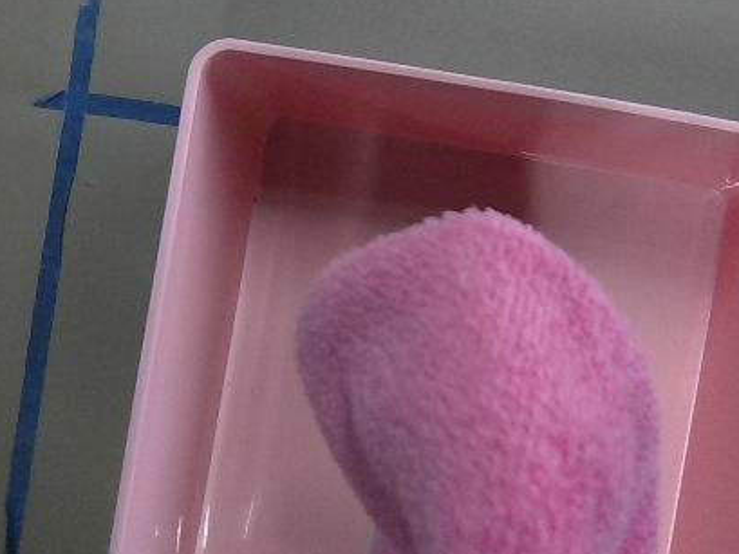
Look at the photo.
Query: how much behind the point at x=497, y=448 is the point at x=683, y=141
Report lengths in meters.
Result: The point at x=683, y=141 is farther by 0.168 m.
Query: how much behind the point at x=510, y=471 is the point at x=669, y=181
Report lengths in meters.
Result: The point at x=669, y=181 is farther by 0.239 m.
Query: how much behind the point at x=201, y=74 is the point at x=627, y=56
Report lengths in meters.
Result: The point at x=627, y=56 is farther by 0.092 m.
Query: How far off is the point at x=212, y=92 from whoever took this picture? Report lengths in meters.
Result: That's 0.314 m.
